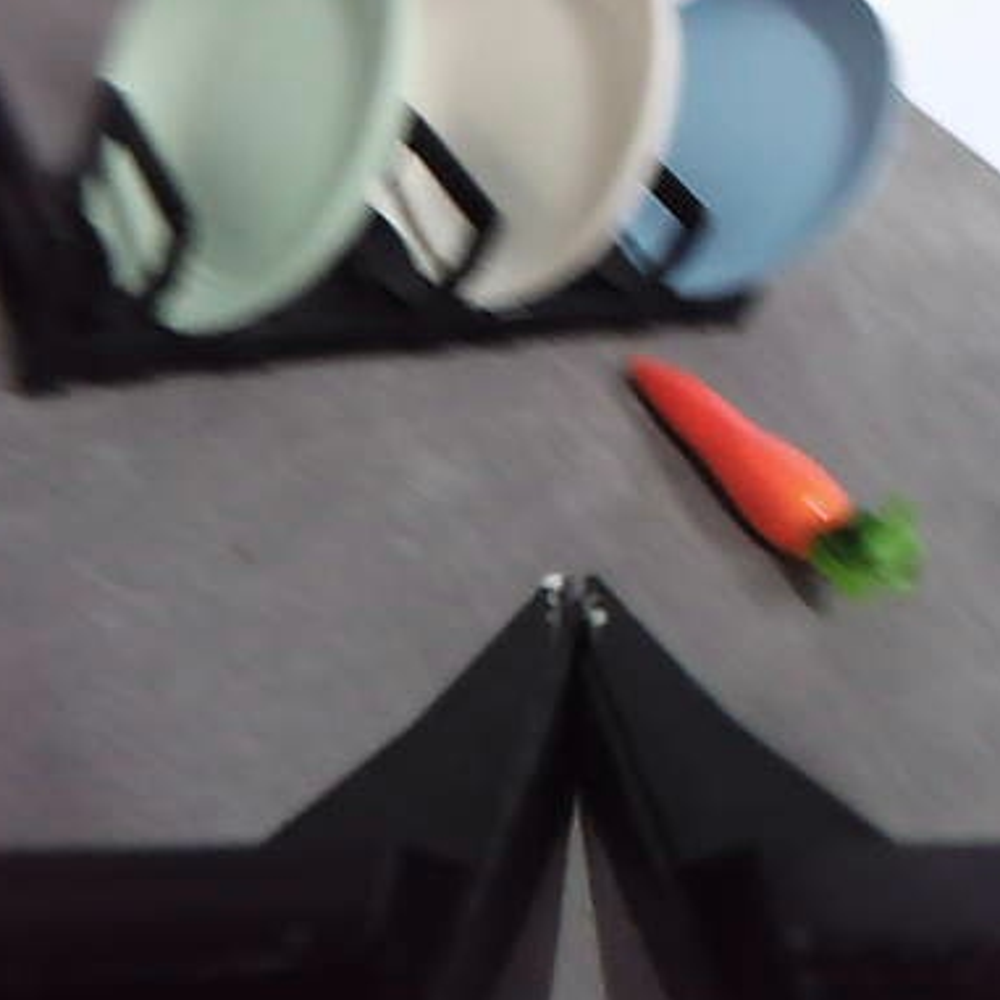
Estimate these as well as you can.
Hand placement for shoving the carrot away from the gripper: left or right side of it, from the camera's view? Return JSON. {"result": "left"}
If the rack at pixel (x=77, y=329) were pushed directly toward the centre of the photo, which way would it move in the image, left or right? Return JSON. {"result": "right"}
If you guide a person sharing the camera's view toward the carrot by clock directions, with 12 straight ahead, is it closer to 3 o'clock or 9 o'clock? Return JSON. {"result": "3 o'clock"}
